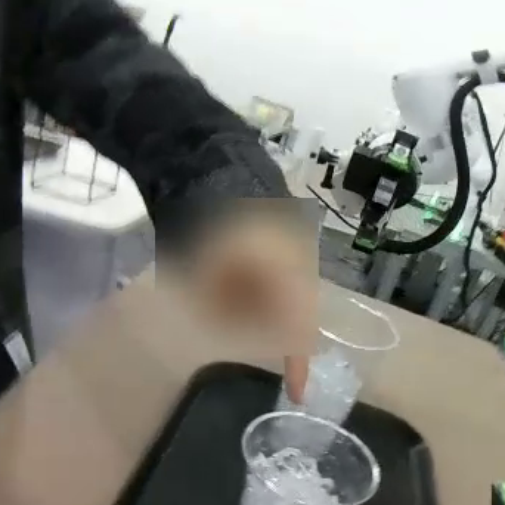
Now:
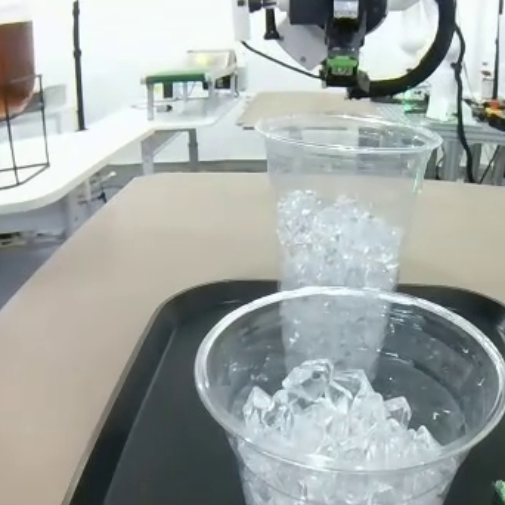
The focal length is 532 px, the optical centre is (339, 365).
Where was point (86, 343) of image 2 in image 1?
[141, 376]
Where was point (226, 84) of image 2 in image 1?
[277, 140]
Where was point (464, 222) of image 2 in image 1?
[424, 360]
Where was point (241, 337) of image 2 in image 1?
[263, 428]
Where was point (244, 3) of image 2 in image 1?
[315, 154]
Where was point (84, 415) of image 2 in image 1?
[137, 428]
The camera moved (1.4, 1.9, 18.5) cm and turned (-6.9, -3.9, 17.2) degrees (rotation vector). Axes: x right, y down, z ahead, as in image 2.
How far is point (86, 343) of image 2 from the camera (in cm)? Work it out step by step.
Same point in image 1: (141, 376)
Lens distortion: too large to triangulate
Estimated depth ≈ 34.2 cm
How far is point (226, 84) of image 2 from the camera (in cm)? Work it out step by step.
Same point in image 1: (277, 140)
Lens distortion: too large to triangulate
Estimated depth ≈ 243.6 cm
